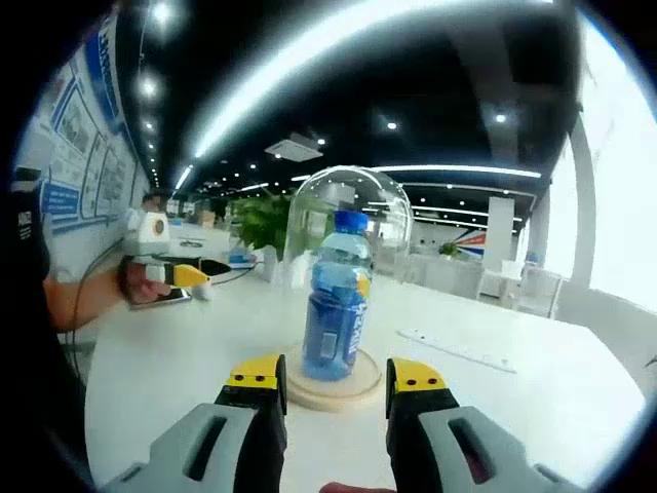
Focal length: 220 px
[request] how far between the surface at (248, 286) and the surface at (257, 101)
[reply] Straight line: 10.2 feet.
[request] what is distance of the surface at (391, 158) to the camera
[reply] Depth: 12.6 feet.
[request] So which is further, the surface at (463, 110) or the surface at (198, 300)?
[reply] The surface at (463, 110) is the farther one.
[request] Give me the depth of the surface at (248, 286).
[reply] I'd say 2.1 feet.
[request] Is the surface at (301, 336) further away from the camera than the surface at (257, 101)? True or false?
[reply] false
